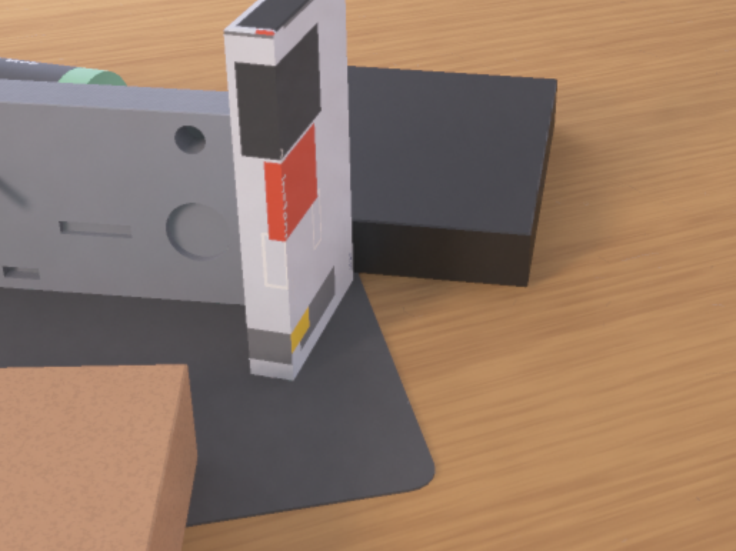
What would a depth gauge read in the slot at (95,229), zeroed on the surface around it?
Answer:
0.3 centimeters
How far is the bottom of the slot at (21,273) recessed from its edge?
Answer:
0.6 centimeters
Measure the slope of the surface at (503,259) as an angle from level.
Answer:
90°
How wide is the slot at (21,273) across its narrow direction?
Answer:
0.6 centimeters
